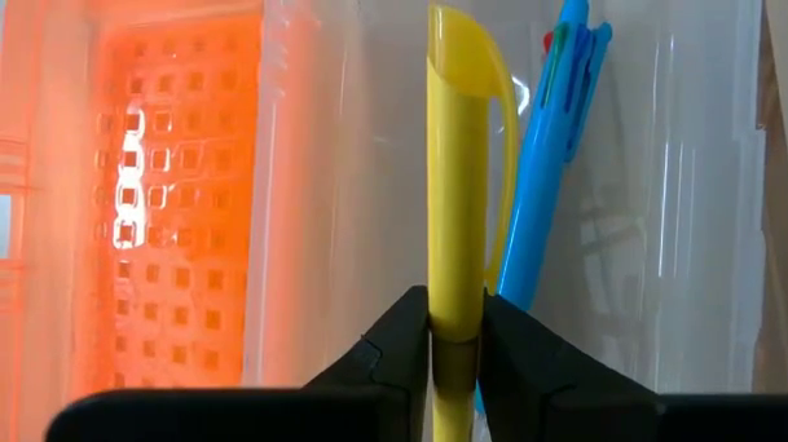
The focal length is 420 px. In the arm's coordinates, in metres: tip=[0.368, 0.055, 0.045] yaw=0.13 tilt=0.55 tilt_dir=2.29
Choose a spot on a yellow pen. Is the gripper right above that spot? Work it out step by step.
Yellow pen: at (456, 194)
Where the gripper would land: (455, 309)
Offset right in the picture ~ 0.009 m
Offset up in the picture ~ 0.023 m
Picture right, in the arm's axes = (cos(yaw), sin(yaw)) = (cos(0.13), sin(0.13)) = (0.992, 0.130)
Picture up, in the arm's axes = (-sin(yaw), cos(yaw)) = (-0.130, 0.992)
Move = offset right * picture right + offset up * picture up = 0.009 * (0.992, 0.130) + 0.023 * (-0.130, 0.992) = (0.006, 0.024) m
Target = tip + move = (0.368, 0.055) + (0.006, 0.024) = (0.374, 0.079) m
Distance to move = sqrt(0.006**2 + 0.024**2) = 0.025 m
Lined up (within 0.02 m)? 0.025 >= 0.02, so no
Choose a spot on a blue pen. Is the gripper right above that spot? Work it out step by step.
Blue pen: at (550, 169)
Where the gripper would land: (455, 309)
Offset right in the picture ~ 0.025 m
Offset up in the picture ~ 0.042 m
Picture right, in the arm's axes = (cos(yaw), sin(yaw)) = (cos(0.13), sin(0.13)) = (0.992, 0.130)
Picture up, in the arm's axes = (-sin(yaw), cos(yaw)) = (-0.130, 0.992)
Move = offset right * picture right + offset up * picture up = 0.025 * (0.992, 0.130) + 0.042 * (-0.130, 0.992) = (0.019, 0.045) m
Target = tip + move = (0.368, 0.055) + (0.019, 0.045) = (0.387, 0.100) m
Distance to move = sqrt(0.019**2 + 0.045**2) = 0.049 m
Lined up (within 0.02 m)? 0.049 >= 0.02, so no
